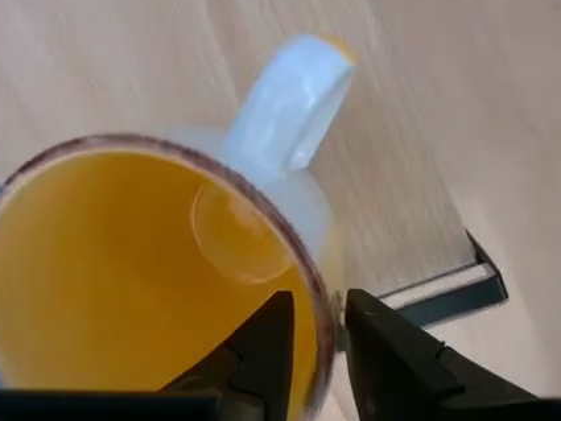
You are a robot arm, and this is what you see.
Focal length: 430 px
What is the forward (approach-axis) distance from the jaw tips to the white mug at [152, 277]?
The white mug at [152, 277]: 4.3 cm.
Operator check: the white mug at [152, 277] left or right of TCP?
Hmm, left.
